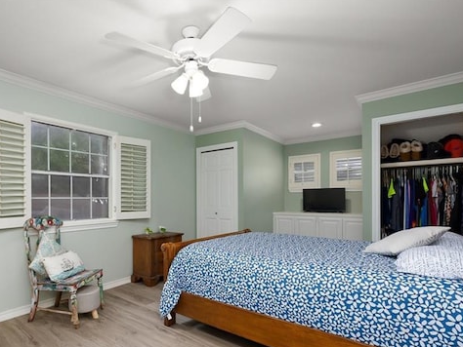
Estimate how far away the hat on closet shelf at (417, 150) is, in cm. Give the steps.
Edge pixels: (416, 139), (417, 160)
Physical span ≈ 27.2 cm
Span in the image = √((417 − 416)² + (160 − 139)²) = 21 px
Focal length ≈ 270 px
Distance from the camera = focal length × physical span ÷ span in the image = 270 × 27.2 ÷ 21 = 349.7 cm
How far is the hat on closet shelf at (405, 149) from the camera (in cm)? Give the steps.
Edge pixels: (405, 141), (405, 161)
Physical span ≈ 27.3 cm
Span in the image = 161 − 141 = 20 px
Distance from the camera = focal length × physical span ÷ span in the image = 270 × 27.3 ÷ 20 = 368.6 cm
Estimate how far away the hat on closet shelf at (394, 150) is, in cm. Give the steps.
Edge pixels: (394, 142), (394, 161)
Physical span ≈ 25.8 cm
Span in the image = 161 − 142 = 19 px
Distance from the camera = focal length × physical span ÷ span in the image = 270 × 25.8 ÷ 19 = 366.6 cm
